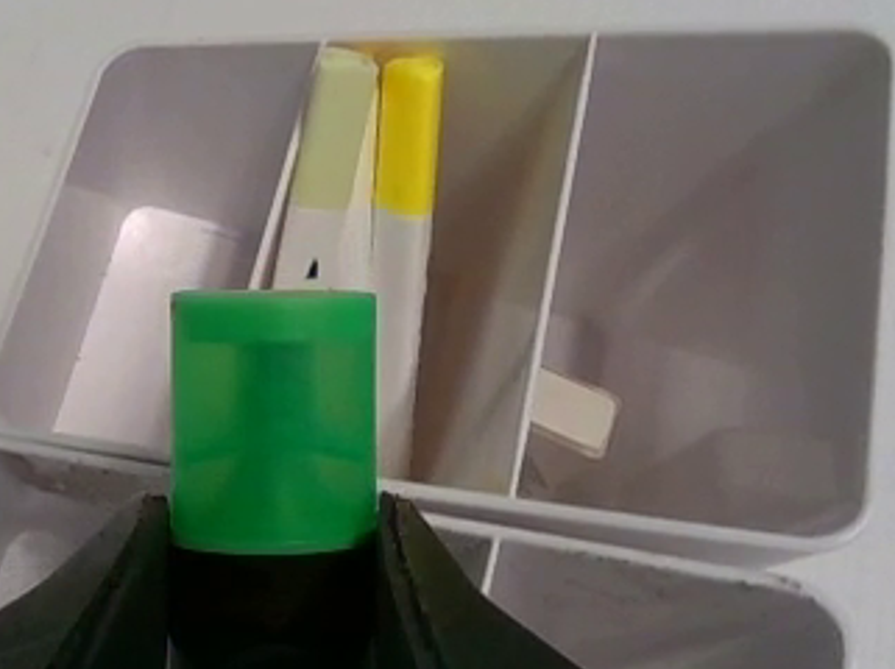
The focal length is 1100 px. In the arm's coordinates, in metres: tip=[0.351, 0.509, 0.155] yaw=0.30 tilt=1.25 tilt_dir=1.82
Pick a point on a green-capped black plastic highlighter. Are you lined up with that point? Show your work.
Green-capped black plastic highlighter: at (271, 405)
Going straight down, the gripper lands at: (275, 525)
Gap right in the picture ≈ -0.003 m
Gap up in the picture ≈ 0.009 m
Picture right, in the arm's axes = (cos(yaw), sin(yaw)) = (cos(0.30), sin(0.30)) = (0.955, 0.296)
Picture up, in the arm's axes = (-sin(yaw), cos(yaw)) = (-0.296, 0.955)
Move = gap right · picture right + gap up · picture up = -0.003 · (0.955, 0.296) + 0.009 · (-0.296, 0.955) = (-0.006, 0.008) m
Goal = tip + move = (0.351, 0.509) + (-0.006, 0.008) = (0.345, 0.517) m
Distance to move = √((-0.006)² + 0.008²) = 0.010 m
Lined up (within 0.02 m)? 0.010 < 0.02, so yes
